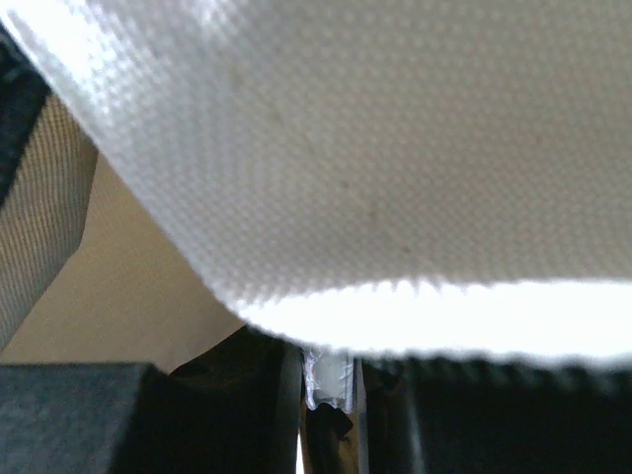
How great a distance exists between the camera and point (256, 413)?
5.6 cm

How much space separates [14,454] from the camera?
3.1 centimetres

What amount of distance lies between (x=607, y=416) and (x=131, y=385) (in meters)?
0.036

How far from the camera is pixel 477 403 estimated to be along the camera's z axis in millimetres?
31

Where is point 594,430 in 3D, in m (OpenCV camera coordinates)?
(0.020, 0.014, 0.029)

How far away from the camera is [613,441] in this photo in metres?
0.028

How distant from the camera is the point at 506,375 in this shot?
0.033 metres

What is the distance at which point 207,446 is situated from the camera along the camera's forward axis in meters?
0.048

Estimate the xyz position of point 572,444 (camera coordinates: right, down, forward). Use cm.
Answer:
(1.8, 1.5, 2.9)

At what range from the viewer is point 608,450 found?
1.11 inches

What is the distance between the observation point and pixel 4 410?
3.3 centimetres

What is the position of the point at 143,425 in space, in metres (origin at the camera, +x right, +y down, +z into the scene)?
(-0.013, 0.015, 0.034)

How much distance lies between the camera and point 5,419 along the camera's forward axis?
33 millimetres
